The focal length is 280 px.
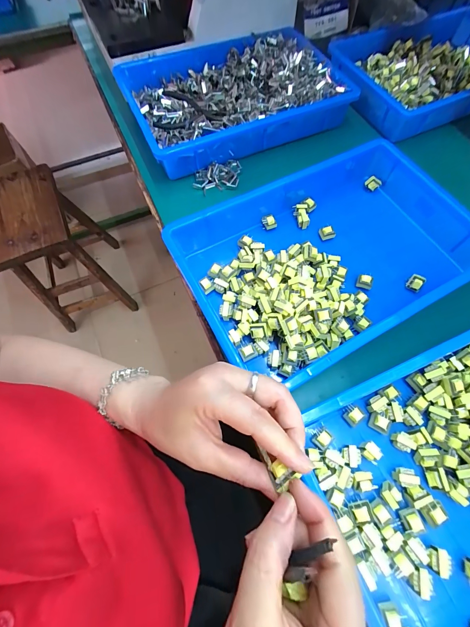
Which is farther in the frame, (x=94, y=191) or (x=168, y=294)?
(x=94, y=191)

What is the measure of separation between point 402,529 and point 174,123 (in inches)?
23.26

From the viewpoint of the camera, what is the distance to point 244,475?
192mm

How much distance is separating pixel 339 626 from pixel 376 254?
1.288 ft

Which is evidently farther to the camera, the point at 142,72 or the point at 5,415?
the point at 142,72

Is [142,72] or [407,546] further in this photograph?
[142,72]

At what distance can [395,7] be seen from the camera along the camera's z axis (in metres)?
0.496

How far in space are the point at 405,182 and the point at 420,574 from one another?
0.460 meters

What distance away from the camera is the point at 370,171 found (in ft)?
1.401

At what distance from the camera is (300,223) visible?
40.7 centimetres

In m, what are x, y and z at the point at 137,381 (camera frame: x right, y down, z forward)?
(-0.084, 0.057, 0.252)

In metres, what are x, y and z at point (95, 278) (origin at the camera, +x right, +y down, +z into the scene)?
(-0.477, -0.127, 0.994)

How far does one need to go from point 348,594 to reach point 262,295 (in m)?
0.260

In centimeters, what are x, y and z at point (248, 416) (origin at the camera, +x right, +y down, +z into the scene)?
(0.9, 6.4, 18.3)

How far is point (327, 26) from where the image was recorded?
1.625 feet

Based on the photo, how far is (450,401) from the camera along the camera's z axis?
0.299 metres

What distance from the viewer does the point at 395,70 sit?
0.488 meters

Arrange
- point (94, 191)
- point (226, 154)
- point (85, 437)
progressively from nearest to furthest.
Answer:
point (85, 437), point (226, 154), point (94, 191)

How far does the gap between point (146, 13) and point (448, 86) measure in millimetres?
556

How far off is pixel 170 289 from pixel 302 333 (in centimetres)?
97.2

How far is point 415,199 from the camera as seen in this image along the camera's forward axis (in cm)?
40.0

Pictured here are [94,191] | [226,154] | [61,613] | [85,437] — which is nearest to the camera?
[61,613]

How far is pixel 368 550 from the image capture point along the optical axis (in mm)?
263
